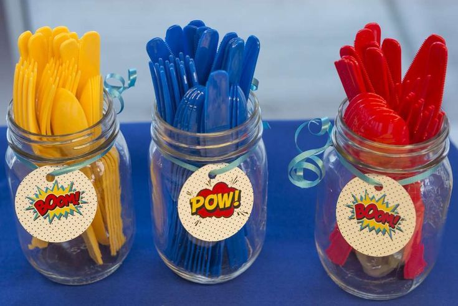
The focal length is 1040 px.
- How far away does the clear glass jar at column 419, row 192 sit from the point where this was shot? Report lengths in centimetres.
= 64.6
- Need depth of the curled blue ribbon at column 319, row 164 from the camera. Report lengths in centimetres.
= 66.7
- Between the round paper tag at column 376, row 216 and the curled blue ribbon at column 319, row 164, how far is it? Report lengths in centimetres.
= 5.2
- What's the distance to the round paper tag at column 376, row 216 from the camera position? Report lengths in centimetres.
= 64.2
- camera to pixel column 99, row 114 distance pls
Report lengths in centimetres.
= 64.5
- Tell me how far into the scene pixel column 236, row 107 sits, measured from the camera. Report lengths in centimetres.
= 61.7
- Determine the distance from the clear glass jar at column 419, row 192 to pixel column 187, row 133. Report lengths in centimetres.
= 15.0
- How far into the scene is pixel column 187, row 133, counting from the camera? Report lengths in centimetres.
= 62.1
